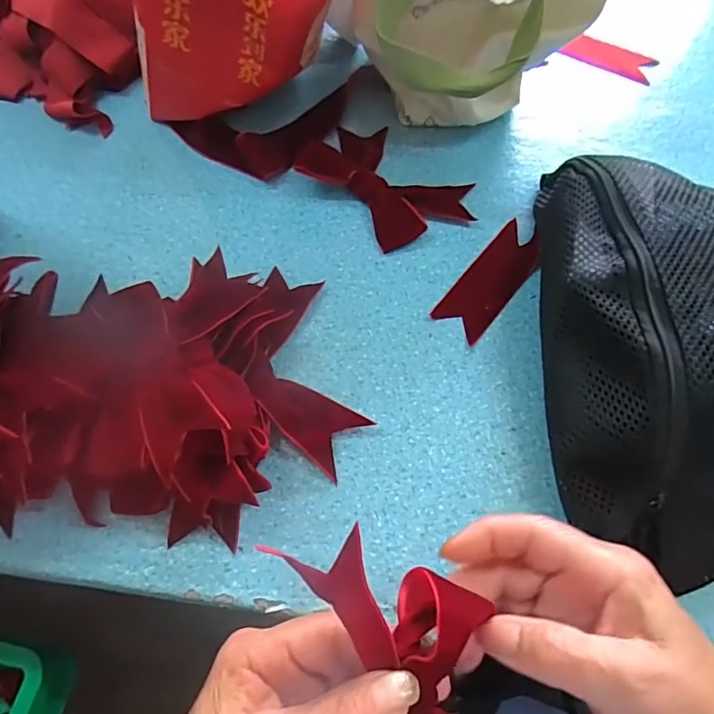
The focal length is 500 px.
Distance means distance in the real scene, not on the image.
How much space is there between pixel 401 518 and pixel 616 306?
16.8 centimetres

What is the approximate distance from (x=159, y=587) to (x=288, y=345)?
165 mm

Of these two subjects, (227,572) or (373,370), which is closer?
(227,572)

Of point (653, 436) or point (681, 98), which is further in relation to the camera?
point (681, 98)

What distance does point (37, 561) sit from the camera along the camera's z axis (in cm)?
28.8

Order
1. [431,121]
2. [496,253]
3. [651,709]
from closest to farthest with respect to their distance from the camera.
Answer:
[651,709], [496,253], [431,121]

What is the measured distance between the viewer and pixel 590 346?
27.4 cm

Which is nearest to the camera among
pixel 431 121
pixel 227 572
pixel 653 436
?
pixel 653 436

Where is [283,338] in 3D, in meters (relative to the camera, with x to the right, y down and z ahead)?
(-0.051, -0.013, 0.349)

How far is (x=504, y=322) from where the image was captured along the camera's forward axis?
354 mm

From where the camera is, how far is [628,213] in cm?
29.2

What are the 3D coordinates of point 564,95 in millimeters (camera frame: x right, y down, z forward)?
(191, -241, 463)

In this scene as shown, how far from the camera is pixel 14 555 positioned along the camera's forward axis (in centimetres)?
29.0

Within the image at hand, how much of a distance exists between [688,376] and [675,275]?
5.8 centimetres

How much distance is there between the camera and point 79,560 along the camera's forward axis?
28.7 cm

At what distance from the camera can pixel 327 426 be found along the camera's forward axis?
1.025 feet

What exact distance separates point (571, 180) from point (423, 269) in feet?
0.372

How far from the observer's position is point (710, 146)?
427 millimetres

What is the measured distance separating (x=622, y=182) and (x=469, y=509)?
0.219 meters

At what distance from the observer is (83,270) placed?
14.74 inches

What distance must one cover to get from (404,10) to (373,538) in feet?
1.205

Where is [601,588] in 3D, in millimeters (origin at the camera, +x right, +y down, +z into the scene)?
(102, 96, 209)

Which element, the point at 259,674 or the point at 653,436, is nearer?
the point at 259,674
